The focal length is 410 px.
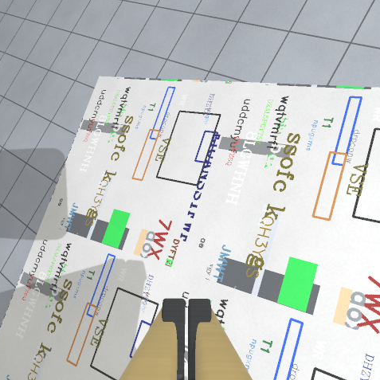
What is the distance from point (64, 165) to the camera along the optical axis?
0.762 ft

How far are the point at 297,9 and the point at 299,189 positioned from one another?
90 millimetres

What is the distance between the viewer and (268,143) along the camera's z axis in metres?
0.177

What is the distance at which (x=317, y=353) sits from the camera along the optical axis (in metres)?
0.143

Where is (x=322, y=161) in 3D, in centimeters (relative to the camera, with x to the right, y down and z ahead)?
(5.3, -1.2, 16.4)

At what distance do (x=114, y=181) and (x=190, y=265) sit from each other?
0.065 metres

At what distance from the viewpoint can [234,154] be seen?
184 mm

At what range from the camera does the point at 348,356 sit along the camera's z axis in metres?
0.139

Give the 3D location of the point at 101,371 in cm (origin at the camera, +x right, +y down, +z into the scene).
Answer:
(-3.9, 8.1, 17.9)

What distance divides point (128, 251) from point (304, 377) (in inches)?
3.67

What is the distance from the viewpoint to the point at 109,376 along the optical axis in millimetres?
177

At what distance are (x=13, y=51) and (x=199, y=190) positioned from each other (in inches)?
7.94

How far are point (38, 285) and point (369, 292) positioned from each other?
6.26 inches

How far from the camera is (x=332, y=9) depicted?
0.185 metres

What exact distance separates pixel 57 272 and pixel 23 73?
0.151 metres

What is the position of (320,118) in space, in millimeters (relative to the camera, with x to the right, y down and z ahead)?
(55, -30, 170)

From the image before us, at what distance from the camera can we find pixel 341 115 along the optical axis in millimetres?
167

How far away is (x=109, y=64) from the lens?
9.54 inches
